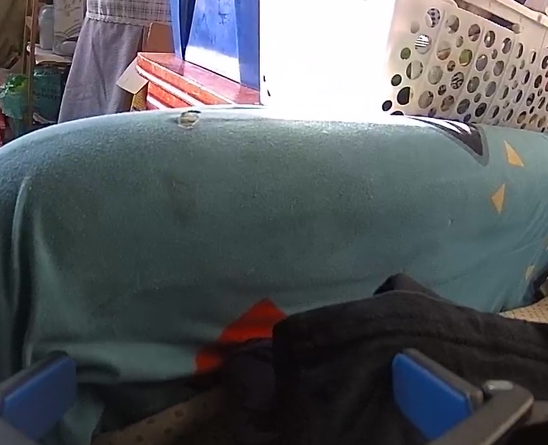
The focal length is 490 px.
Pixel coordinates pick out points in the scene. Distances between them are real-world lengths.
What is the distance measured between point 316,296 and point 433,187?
0.094 meters

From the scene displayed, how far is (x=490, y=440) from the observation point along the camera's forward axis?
74mm

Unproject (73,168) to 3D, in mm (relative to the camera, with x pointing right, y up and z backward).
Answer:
(-69, 19, -157)

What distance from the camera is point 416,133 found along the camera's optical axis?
0.272 meters

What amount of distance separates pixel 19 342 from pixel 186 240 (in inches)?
2.88

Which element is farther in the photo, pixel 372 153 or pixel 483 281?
pixel 483 281

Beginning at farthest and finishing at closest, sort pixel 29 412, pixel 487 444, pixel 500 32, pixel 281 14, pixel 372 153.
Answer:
pixel 281 14 → pixel 500 32 → pixel 372 153 → pixel 29 412 → pixel 487 444

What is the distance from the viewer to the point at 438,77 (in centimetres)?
35.8

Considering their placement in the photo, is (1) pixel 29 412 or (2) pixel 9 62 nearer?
(1) pixel 29 412

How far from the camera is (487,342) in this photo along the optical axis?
6.67 inches

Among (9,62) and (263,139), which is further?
(9,62)

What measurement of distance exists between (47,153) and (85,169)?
1.6cm

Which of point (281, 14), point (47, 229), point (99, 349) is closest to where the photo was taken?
point (47, 229)

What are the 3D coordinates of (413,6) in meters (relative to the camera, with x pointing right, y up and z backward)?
(0.100, 0.152, -0.310)

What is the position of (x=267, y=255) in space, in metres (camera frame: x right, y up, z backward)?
(-0.003, -0.014, -0.206)

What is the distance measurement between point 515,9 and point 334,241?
286 mm

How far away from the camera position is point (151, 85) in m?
0.668

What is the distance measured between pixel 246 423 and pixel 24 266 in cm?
10.4

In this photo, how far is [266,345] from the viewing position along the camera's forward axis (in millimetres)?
206

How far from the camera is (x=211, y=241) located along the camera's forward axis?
186 mm

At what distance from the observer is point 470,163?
0.289 metres

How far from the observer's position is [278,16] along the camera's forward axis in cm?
42.9

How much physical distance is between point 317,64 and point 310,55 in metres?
0.012
